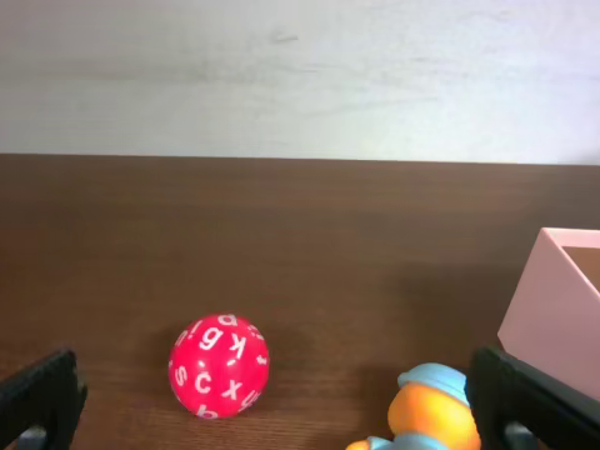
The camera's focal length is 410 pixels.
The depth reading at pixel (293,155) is 0.63 metres.
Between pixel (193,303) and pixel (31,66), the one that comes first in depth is pixel (193,303).
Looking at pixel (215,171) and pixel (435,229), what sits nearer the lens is pixel (435,229).
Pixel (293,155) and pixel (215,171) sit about 0.12 metres from each other.
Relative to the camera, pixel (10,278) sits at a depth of 0.37 metres.
